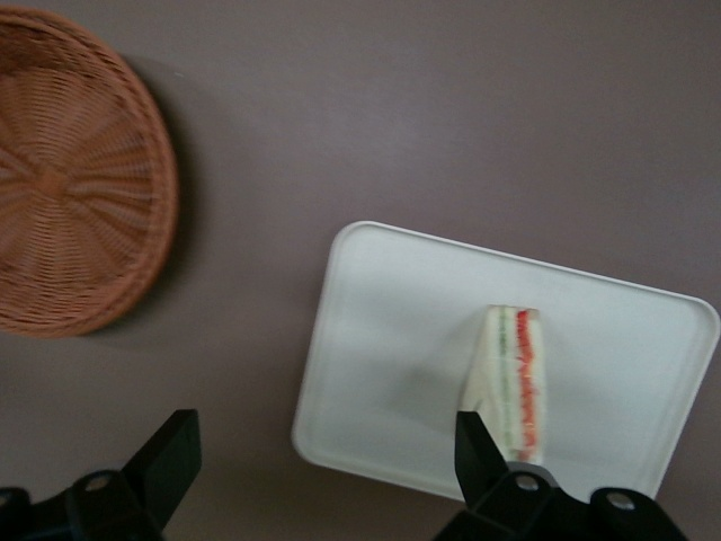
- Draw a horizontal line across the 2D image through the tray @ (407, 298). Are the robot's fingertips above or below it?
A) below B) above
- A
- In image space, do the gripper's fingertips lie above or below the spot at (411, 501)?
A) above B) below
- A
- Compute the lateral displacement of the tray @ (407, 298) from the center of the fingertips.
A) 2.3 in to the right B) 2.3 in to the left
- A
